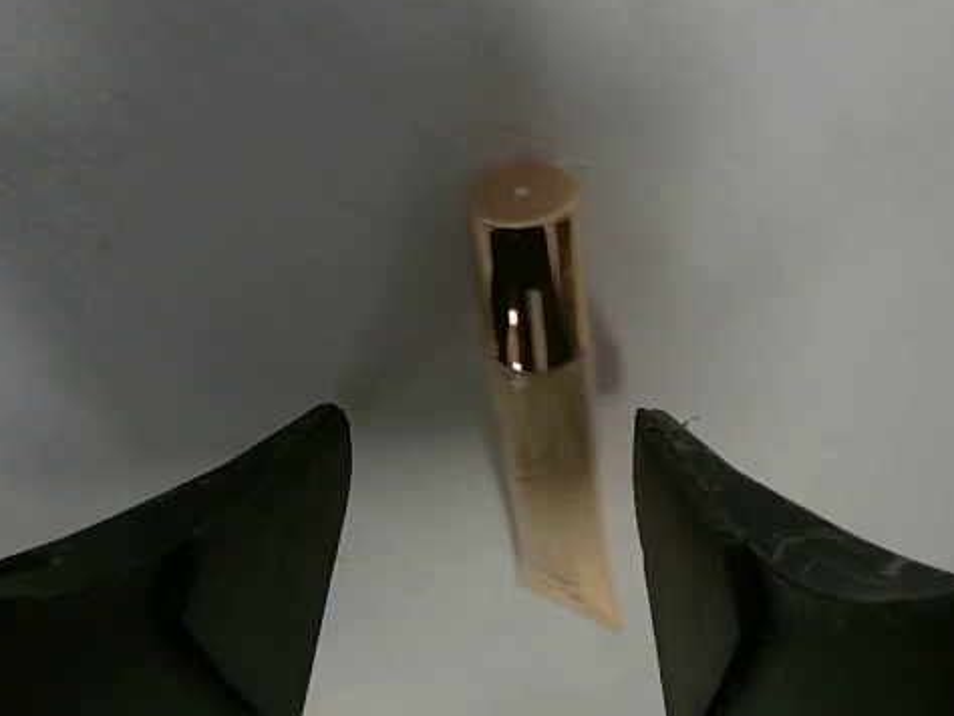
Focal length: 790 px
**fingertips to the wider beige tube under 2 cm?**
no

